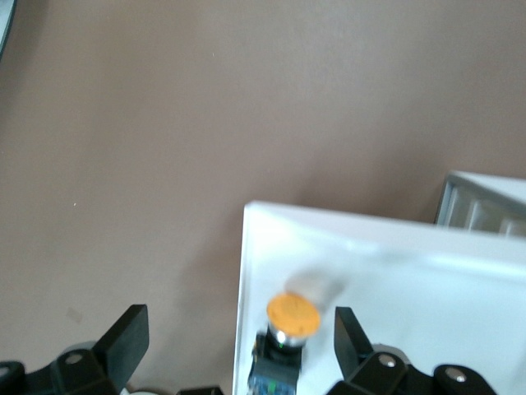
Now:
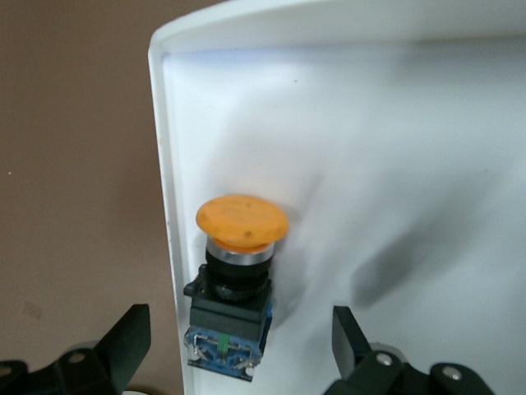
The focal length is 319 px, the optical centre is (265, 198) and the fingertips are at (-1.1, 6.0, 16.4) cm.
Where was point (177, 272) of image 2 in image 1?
[240, 325]
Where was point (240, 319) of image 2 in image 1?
[284, 373]
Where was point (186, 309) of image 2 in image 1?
[246, 357]
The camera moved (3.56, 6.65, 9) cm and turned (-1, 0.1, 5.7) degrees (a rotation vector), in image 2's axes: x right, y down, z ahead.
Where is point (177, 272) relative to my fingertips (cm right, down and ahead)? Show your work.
In image 1: (240, 325)
Lens distortion: small
Corrected for the turn = (240, 325) rotated by (1, -0.1, -5.7) degrees = (252, 320)
Parallax in x = 252 - 177 = 75 px
Pixels from centre = 252 - 265 = -13 px
Depth = (focal length * move right - pixels from centre * move ahead) / parallax = (319 * 3.56 - (-13) * 9) / 75 = (1135.64 - (-117)) / 75 = 1252.64 / 75 = 16.7 cm
Right of the camera = (x - centre x) * depth / focal length = (177 - 265) * 16.7 / 319 = -4.6 cm
Down from the camera = (y - centre y) * depth / focal length = (272 - 198) * 16.7 / 319 = 3.9 cm
From the fingertips = (right, down, depth) - fingertips = (-4.6, 3.9, 16.7) - (-1.1, 6.0, 16.4) = (-3.5, -2.1, 0.3) cm
If I closed now, would that point be between the fingertips? no
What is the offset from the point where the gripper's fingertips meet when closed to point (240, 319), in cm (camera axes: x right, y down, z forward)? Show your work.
In image 1: (284, 373)
Lens distortion: small
Corrected for the turn = (284, 373) rotated by (1, -0.1, -5.7) degrees = (300, 363)
Parallax in x = 300 - 240 = 60 px
Pixels from centre = 300 - 265 = 35 px
Depth = (focal length * move right - pixels from centre * move ahead) / parallax = (319 * 3.56 - 35 * 9) / 60 = (1135.64 - 315) / 60 = 820.64 / 60 = 13.7 cm
Right of the camera = (x - centre x) * depth / focal length = (240 - 265) * 13.7 / 319 = -1.1 cm
Down from the camera = (y - centre y) * depth / focal length = (319 - 198) * 13.7 / 319 = 5.2 cm
From the fingertips = (right, down, depth) - fingertips = (-1.1, 5.2, 13.7) - (-1.1, 6.0, 16.4) = (0.0, -0.8, -2.7) cm
If I closed now, would that point be between the fingertips? maybe
